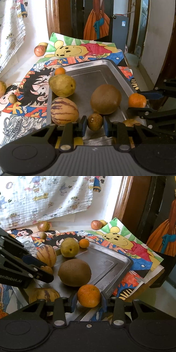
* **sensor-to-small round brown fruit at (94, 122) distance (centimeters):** 13.6
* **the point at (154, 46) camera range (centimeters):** 102.0
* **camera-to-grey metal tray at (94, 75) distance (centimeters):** 29.2
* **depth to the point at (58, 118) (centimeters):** 15.4
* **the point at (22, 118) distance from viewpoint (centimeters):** 19.2
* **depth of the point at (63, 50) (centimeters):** 48.7
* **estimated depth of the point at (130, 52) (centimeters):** 212.9
